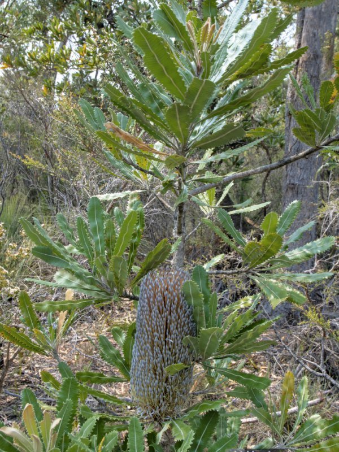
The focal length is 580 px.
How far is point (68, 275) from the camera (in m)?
0.624
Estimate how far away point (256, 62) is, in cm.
59.1
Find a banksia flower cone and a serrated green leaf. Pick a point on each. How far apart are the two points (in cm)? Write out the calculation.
Banksia flower cone: pixel (161, 346), depth ~ 61.4 cm
Serrated green leaf: pixel (252, 94), depth ~ 57.3 cm
Difference in the image plane ~ 27.4 cm
Depth difference = 61.4 - 57.3 = 4.1 cm
Total distance = sqrt(difference in the image plane**2 + depth difference**2) = sqrt(27.4**2 + 4.1**2) = 27.7 cm
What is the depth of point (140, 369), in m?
0.626
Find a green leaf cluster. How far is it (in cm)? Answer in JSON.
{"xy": [96, 253], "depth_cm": 64.7}
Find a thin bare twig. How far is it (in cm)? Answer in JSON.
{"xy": [288, 412], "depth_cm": 122.4}
